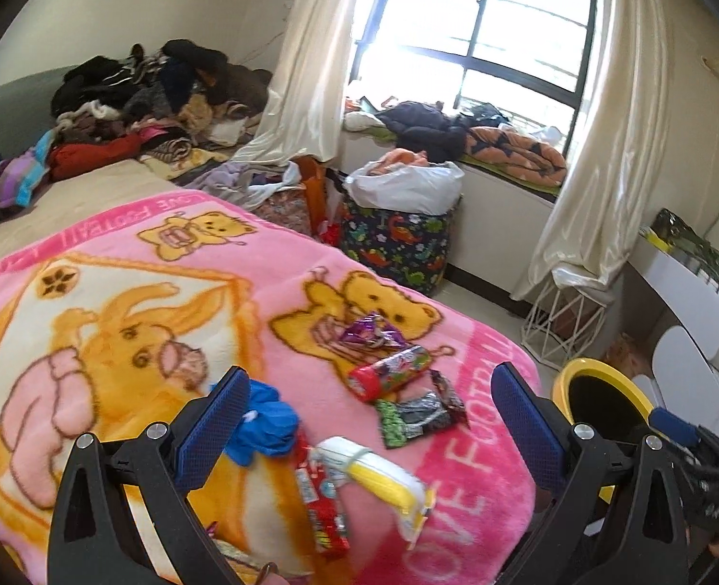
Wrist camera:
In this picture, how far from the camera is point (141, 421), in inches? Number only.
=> 6.7
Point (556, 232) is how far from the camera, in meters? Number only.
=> 1.119
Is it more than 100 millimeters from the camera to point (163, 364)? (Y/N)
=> Y.
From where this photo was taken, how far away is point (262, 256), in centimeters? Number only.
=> 45.0
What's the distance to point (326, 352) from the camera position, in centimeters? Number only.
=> 31.5
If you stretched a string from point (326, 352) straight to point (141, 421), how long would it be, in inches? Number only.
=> 8.0
